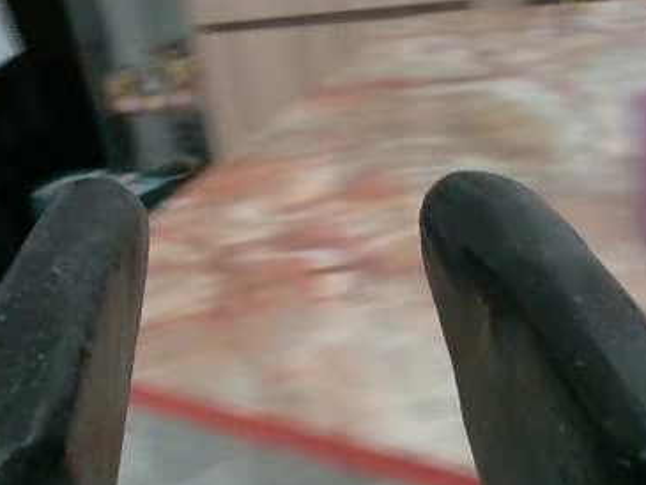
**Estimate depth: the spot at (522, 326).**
7.6 cm

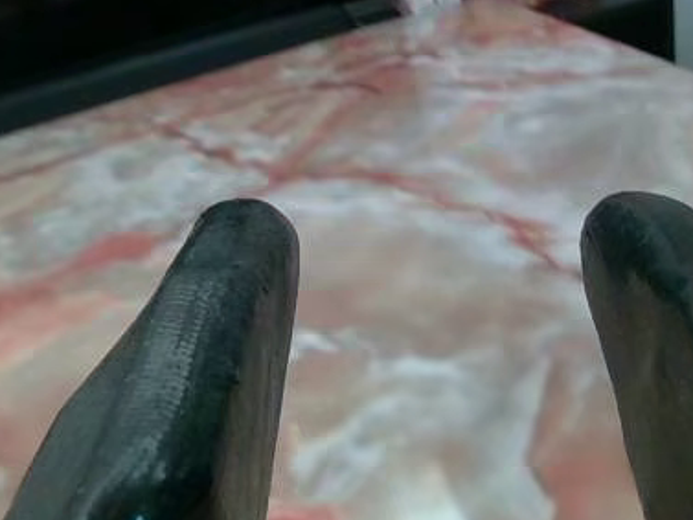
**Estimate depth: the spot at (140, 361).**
6.7 cm

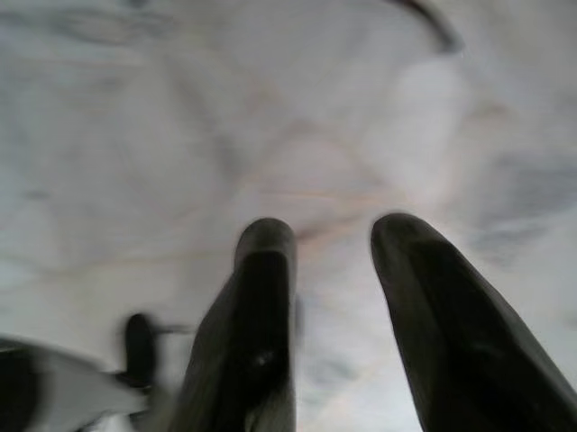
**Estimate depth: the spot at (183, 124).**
74.3 cm

